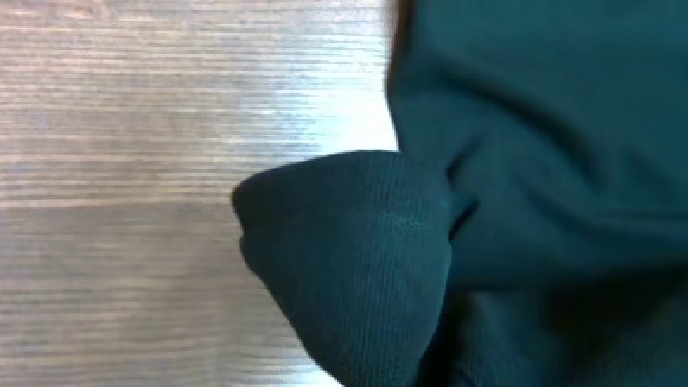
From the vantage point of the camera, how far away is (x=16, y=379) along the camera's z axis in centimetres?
24.5

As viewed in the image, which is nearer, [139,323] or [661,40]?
[139,323]

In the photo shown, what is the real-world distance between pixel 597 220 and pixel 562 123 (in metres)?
0.050

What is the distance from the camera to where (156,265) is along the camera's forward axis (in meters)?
0.253

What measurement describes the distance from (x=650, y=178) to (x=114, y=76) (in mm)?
257

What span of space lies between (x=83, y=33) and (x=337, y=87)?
11.2cm

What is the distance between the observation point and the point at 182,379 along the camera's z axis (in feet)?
0.829

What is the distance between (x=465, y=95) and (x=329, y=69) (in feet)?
0.216

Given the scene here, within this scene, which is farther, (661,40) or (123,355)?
(661,40)

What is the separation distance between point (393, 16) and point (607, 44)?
10.7 centimetres

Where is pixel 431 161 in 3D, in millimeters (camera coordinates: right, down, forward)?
(41, -15, 263)

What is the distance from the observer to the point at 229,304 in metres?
0.256

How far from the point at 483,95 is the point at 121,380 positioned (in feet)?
0.688

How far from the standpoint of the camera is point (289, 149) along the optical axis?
0.262m

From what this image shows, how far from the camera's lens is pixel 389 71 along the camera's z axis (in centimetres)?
26.9

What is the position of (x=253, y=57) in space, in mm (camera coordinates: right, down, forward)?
(-41, -61, 262)

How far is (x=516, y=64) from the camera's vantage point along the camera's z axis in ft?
0.875

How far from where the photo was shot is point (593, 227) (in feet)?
0.872

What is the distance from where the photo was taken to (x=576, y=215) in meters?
0.265

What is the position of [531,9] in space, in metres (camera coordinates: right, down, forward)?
(0.091, -0.089, 0.270)
